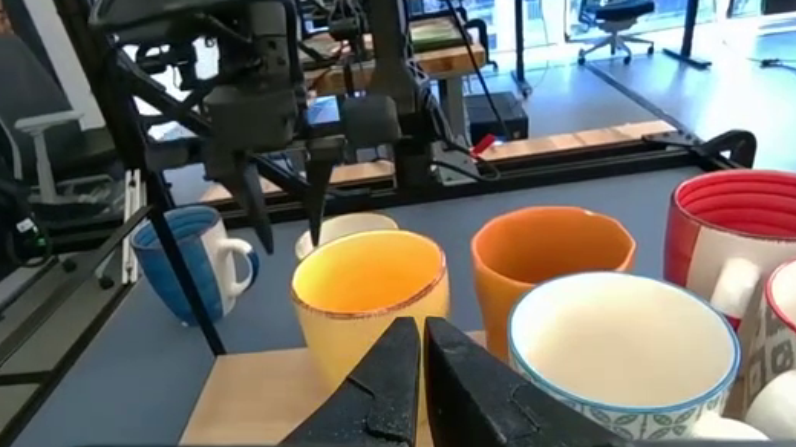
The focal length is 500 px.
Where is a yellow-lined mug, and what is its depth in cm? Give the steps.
Position in the image: (372, 279)
Opposite edges: (303, 333), (438, 246)
Size in the image = sqrt((438 - 303)**2 + (333 - 246)**2) = 161 px
True size ~ 8.9 cm
Depth = focal length * true size / size in the image = 500 * 8.9 / 161 = 27.6 cm
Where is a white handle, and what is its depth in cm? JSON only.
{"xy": [740, 276], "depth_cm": 23.6}
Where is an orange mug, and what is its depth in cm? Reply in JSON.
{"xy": [539, 244], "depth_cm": 31.2}
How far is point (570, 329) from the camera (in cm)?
22.5
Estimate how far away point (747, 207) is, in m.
0.297
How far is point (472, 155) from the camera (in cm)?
64.9
